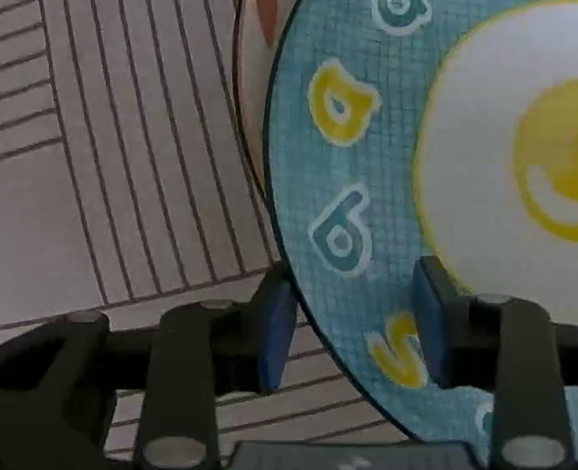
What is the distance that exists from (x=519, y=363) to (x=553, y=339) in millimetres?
10

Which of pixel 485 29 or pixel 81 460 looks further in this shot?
pixel 485 29

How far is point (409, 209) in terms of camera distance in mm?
172

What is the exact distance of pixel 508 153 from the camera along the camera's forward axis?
0.177 metres

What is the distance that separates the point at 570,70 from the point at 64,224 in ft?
0.601

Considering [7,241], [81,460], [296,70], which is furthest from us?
[7,241]

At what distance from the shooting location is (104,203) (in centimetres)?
21.4

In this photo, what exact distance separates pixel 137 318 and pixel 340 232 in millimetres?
95

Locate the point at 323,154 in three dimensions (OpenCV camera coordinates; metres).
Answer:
(0.009, -0.021, 0.160)

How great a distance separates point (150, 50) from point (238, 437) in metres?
0.146

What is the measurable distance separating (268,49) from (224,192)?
0.213 ft

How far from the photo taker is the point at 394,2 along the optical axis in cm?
16.5

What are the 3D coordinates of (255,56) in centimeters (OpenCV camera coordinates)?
(-1.0, -4.8, 16.1)

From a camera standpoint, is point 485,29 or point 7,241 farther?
point 7,241

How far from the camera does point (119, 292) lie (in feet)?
0.712

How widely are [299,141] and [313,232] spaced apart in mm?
24

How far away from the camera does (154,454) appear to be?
0.067 m

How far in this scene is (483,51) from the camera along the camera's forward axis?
0.173 metres

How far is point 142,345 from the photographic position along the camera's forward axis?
9.6 centimetres

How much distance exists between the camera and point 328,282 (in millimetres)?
152

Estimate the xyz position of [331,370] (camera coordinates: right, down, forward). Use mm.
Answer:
(15, 50, 221)

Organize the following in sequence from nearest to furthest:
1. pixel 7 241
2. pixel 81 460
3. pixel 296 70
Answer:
pixel 81 460 < pixel 296 70 < pixel 7 241
